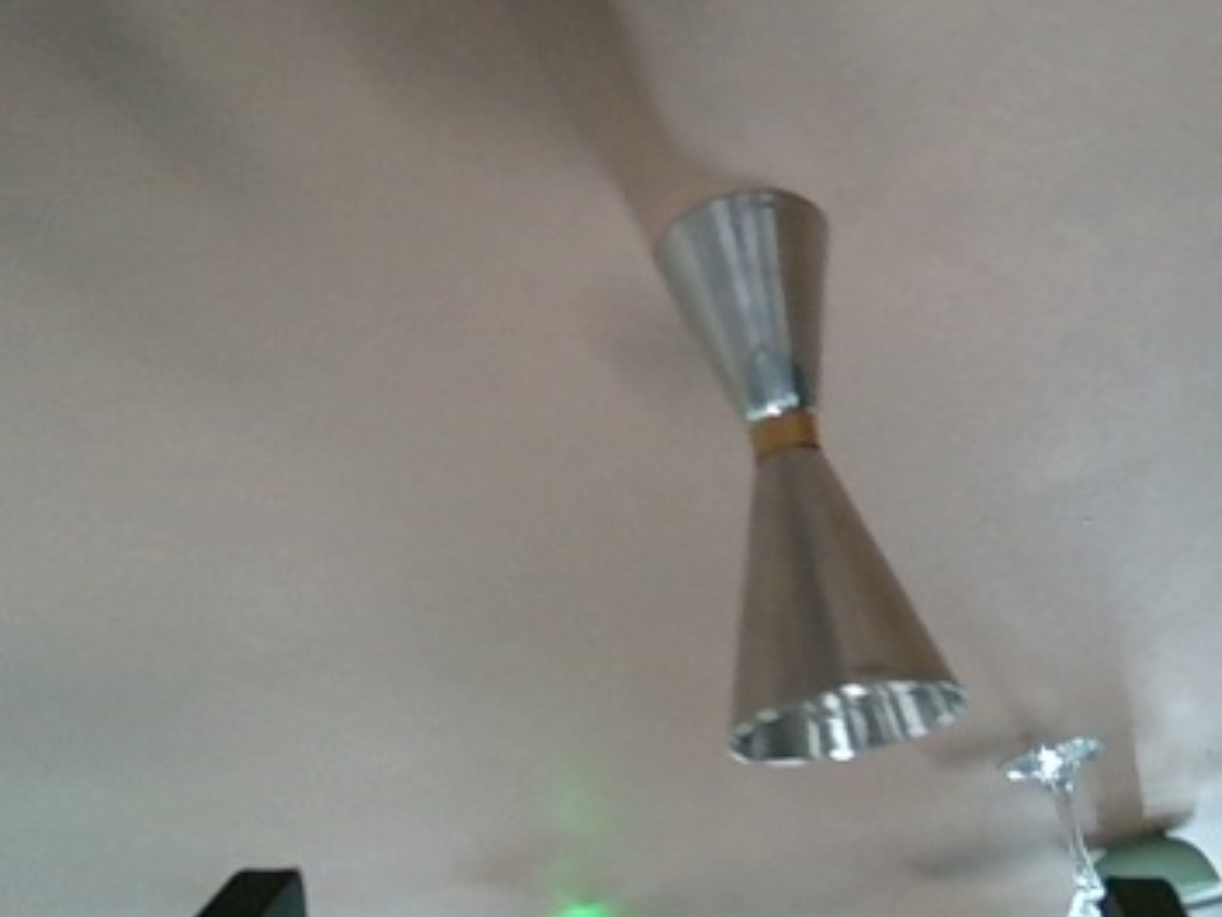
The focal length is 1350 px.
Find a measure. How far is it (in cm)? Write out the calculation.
Pixel: (786, 515)
Edge pixels: (696, 210), (858, 756)
Apparent size = √((858 − 696)² + (756 − 210)²) = 570 px
Actual size ≈ 12.2 cm
Distance = focal length × actual size ÷ apparent size = 1350 × 12.2 ÷ 570 = 28.9 cm
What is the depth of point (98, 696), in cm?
46.3
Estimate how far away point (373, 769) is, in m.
0.598
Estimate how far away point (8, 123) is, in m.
0.234
